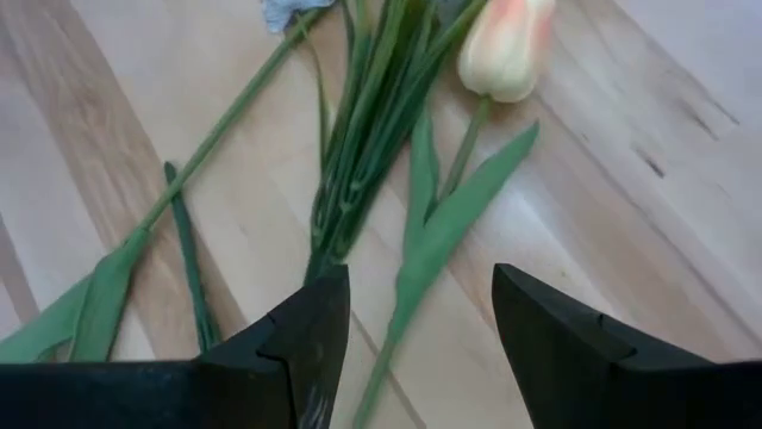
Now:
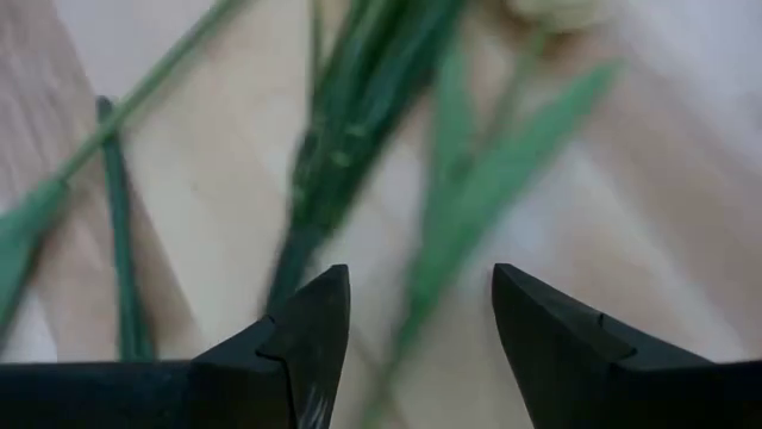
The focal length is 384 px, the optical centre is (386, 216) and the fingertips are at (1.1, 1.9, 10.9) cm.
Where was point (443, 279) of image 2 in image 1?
[422, 288]
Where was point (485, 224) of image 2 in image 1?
[452, 249]
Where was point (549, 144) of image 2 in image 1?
[497, 186]
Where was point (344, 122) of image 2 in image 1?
[348, 180]
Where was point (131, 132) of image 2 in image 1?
[191, 189]
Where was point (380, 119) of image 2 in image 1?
[373, 176]
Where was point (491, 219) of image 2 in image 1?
[456, 245]
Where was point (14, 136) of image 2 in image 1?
[104, 193]
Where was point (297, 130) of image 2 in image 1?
[314, 187]
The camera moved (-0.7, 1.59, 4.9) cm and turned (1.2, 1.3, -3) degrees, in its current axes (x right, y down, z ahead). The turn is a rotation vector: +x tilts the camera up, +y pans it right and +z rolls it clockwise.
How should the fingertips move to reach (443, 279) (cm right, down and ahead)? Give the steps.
In image 1: (422, 288)
Lens distortion: small
Without the rotation = (422, 288) rotated by (-1.2, -1.3, 3) degrees = (409, 298)
Disparity in x = 409 − 443 = -34 px
Pixels from centre = 409 − 386 = 23 px
Depth = (focal length × move right − pixels from centre × move ahead) ÷ disparity = (384 × (-0.7) − 23 × 4.9) ÷ (-34) = (-268.8 − 112.7) ÷ (-34) = -381.5 ÷ (-34) = 11.2 cm
Right of the camera = (x − centre x) × depth ÷ focal length = (443 − 386) × 11.2 ÷ 384 = 1.7 cm
Down from the camera = (y − centre y) × depth ÷ focal length = (279 − 216) × 11.2 ÷ 384 = 1.8 cm
Offset = (right, down, depth) − fingertips = (1.7, 1.8, 11.2) − (1.1, 1.9, 10.9) = (0.6, -0.1, 0.3) cm
Is that point where the fingertips would close? yes
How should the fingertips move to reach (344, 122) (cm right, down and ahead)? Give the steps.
In image 1: (348, 180)
Lens distortion: small
Without the rotation = (348, 180) rotated by (-1.2, -1.3, 3) degrees = (341, 186)
Disparity in y = 186 − 122 = 64 px
Pixels from centre = 186 − 216 = -30 px
Depth = (focal length × move down − pixels from centre × move ahead) ÷ disparity = (384 × 1.59 − (-30) × 4.9) ÷ 64 = (610.56 − (-147)) ÷ 64 = 757.56 ÷ 64 = 11.8 cm
Right of the camera = (x − centre x) × depth ÷ focal length = (344 − 386) × 11.8 ÷ 384 = -1.3 cm
Down from the camera = (y − centre y) × depth ÷ focal length = (122 − 216) × 11.8 ÷ 384 = -2.9 cm
Offset = (right, down, depth) − fingertips = (-1.3, -2.9, 11.8) − (1.1, 1.9, 10.9) = (-2.4, -4.8, 0.9) cm
Is that point where the fingertips would close? no
